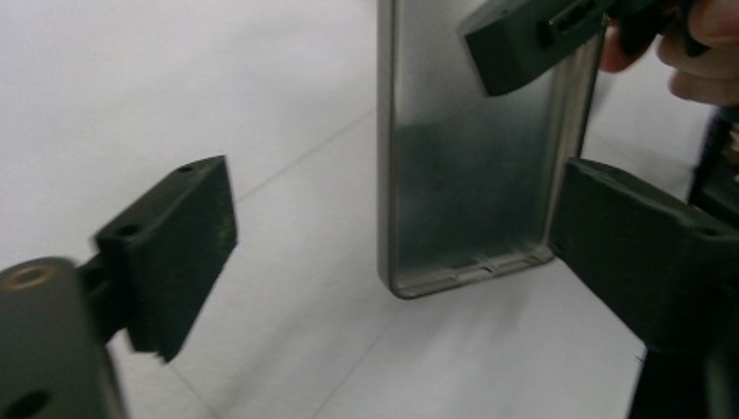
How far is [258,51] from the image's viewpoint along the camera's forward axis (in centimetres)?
24.5

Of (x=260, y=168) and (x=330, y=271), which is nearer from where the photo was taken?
(x=330, y=271)

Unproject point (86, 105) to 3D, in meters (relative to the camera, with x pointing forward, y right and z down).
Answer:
(0.190, -0.144, -0.053)

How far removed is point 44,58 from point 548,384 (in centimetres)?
30.1

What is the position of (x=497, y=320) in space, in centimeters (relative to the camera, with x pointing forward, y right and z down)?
(18.3, 6.2, 5.3)

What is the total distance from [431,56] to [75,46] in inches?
7.95

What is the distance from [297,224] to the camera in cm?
18.4

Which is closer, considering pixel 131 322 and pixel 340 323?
pixel 131 322

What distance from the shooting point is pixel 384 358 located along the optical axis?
0.526ft

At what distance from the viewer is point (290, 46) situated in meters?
0.255

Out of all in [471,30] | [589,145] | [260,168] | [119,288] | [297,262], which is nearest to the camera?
[119,288]

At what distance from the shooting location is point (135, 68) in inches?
8.31

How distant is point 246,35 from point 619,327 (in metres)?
0.283

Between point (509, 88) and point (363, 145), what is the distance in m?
0.115

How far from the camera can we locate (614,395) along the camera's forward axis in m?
0.177

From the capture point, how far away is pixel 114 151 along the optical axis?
18.0 cm

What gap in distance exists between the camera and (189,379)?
0.455 ft

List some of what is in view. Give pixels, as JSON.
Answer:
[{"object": "case", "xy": [471, 157]}]
